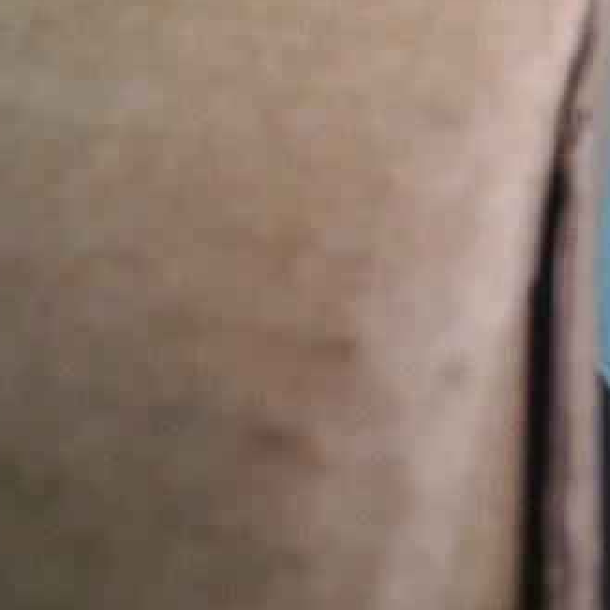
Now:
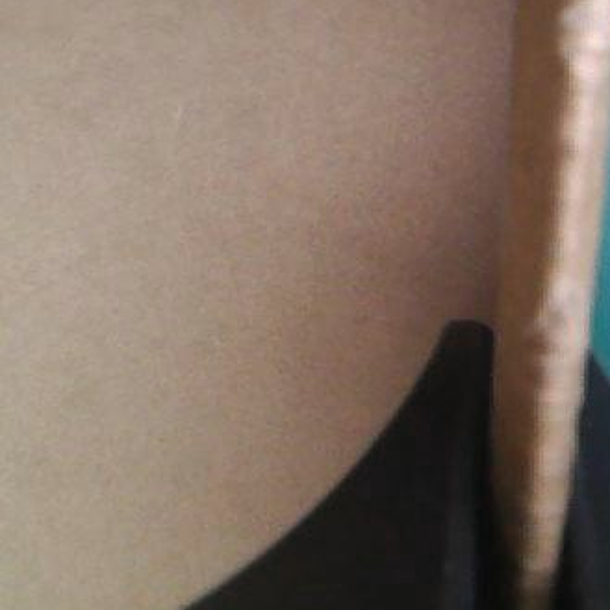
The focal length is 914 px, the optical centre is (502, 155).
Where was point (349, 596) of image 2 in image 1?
on the gripper
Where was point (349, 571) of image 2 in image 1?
on the gripper
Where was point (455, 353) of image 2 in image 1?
on the gripper
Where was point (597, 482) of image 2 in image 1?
on the gripper
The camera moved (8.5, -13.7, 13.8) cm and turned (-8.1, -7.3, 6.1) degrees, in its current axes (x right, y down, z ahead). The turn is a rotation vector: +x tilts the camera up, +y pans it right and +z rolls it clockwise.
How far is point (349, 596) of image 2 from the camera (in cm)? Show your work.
Match in image 1: it moves with the camera, so can't triangulate
Depth ~ 6.4 cm
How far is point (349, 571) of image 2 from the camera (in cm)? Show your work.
Match in image 1: it moves with the camera, so can't triangulate
Depth ~ 6.8 cm
